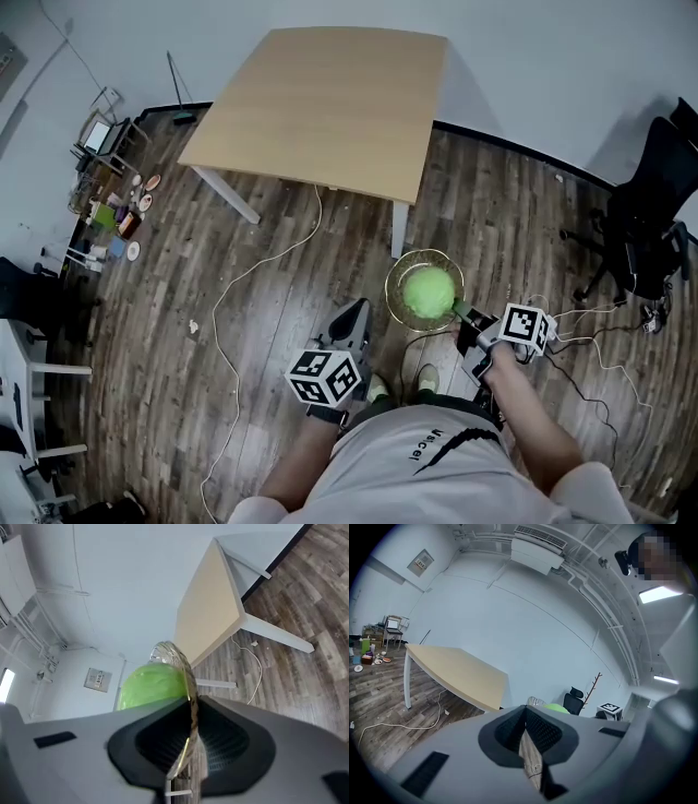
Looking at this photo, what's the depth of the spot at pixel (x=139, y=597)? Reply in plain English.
The camera is 1.50m from the spot at pixel (x=139, y=597).
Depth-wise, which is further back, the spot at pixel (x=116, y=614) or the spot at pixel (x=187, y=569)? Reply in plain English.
The spot at pixel (x=116, y=614) is farther.
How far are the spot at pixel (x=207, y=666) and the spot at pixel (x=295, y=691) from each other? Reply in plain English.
It comes to 1.45m.
